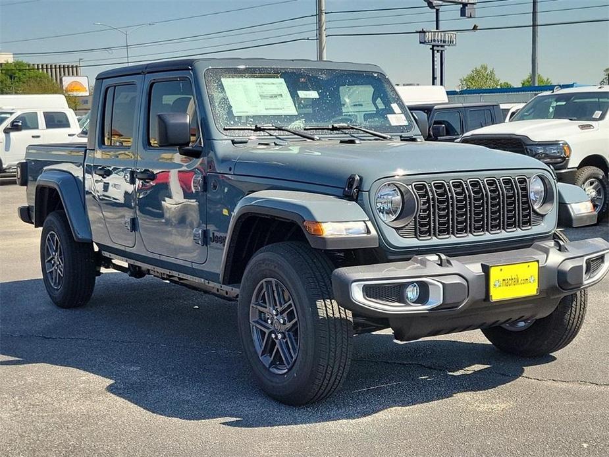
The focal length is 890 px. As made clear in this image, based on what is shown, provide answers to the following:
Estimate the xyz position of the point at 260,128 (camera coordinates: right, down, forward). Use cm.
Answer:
(-29, -65, 578)

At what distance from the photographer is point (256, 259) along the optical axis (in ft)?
16.2

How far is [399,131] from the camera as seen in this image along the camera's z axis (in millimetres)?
6371

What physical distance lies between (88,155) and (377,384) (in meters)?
3.31

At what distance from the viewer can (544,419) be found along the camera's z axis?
4609 mm

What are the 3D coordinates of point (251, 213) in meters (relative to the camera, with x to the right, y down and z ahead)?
(-0.30, -0.09, 5.02)

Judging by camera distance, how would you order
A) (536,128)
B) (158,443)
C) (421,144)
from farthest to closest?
(536,128) > (421,144) > (158,443)

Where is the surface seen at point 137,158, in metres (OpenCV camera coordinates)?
(-1.21, -0.51, 6.43)

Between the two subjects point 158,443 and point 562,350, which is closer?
point 158,443

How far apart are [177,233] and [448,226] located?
6.54 ft

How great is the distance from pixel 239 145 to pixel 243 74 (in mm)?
626

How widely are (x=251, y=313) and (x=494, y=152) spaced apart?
1747 mm

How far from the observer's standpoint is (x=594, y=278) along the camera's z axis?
198 inches

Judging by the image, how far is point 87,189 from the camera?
23.7 ft

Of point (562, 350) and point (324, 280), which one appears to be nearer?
point (324, 280)

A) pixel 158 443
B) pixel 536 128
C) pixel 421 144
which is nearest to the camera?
pixel 158 443

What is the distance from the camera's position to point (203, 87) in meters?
5.81

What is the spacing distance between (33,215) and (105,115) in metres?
1.55

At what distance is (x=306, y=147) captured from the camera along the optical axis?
5.47 m

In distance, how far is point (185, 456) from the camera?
13.8ft

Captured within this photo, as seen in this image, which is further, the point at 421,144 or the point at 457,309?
the point at 421,144

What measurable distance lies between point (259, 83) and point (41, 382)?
2395mm

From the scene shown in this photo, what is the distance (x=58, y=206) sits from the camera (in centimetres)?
802
